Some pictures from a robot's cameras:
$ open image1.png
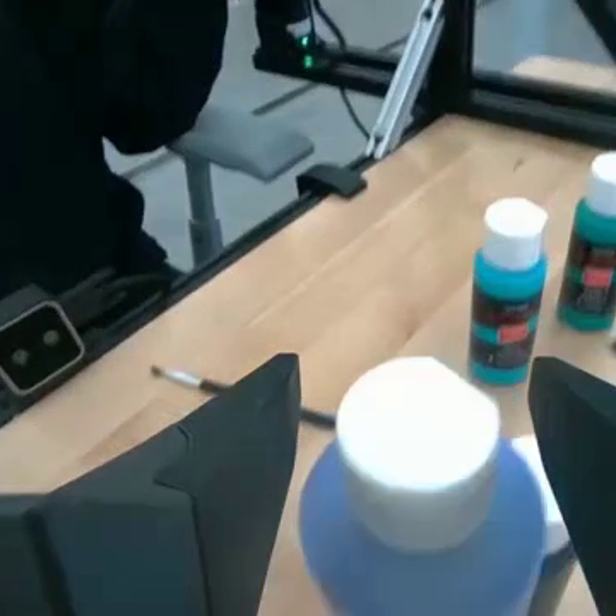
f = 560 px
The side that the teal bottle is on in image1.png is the right.
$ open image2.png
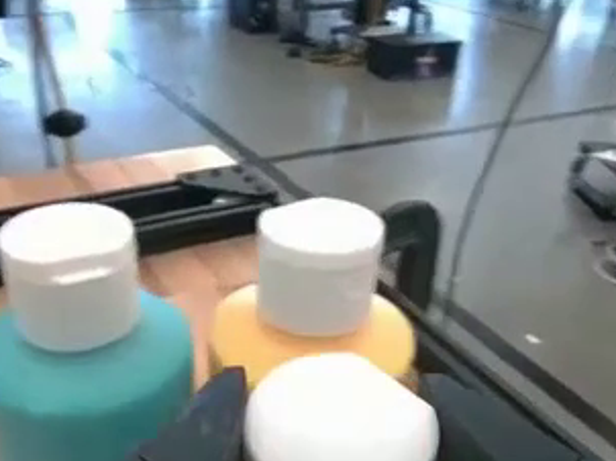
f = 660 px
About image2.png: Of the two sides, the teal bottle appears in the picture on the left.
